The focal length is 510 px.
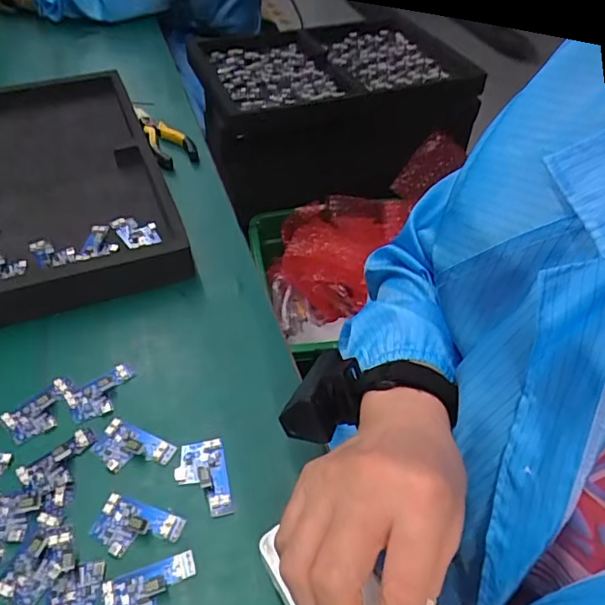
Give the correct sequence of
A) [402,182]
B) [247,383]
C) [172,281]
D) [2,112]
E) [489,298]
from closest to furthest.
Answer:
[489,298] → [247,383] → [172,281] → [2,112] → [402,182]

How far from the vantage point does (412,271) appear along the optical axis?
1.383 feet

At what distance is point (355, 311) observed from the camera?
2.476 feet

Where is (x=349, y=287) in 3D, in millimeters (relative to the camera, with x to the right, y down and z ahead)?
(69, -22, 754)

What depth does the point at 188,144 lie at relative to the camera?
0.666 m

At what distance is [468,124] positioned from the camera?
0.870 m

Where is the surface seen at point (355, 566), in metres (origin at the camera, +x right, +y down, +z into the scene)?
(0.021, 0.107, 0.208)

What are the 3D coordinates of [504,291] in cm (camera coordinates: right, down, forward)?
(11.3, -0.6, 28.7)

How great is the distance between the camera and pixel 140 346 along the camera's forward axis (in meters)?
0.467

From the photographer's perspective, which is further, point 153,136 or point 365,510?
point 153,136

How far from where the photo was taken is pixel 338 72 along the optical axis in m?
0.877

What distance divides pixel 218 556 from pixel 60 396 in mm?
189

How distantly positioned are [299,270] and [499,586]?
0.518 m

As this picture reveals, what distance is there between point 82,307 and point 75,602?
0.854ft

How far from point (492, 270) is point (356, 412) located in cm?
12.1

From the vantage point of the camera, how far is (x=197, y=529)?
1.178 ft

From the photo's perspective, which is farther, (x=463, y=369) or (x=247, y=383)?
(x=247, y=383)

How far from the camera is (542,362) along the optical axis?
253 millimetres

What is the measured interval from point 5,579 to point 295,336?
1.512 ft

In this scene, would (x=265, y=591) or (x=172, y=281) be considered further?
(x=172, y=281)

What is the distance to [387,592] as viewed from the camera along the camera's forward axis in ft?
0.680

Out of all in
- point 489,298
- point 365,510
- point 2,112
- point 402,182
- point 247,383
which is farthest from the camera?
point 402,182

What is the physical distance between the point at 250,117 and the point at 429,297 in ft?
1.453
